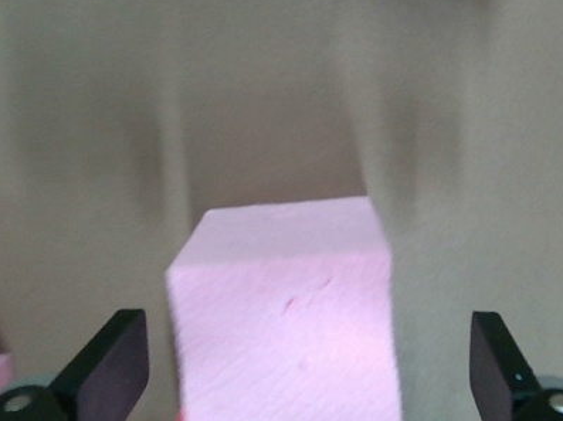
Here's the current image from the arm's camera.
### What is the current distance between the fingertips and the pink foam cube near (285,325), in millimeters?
35 millimeters

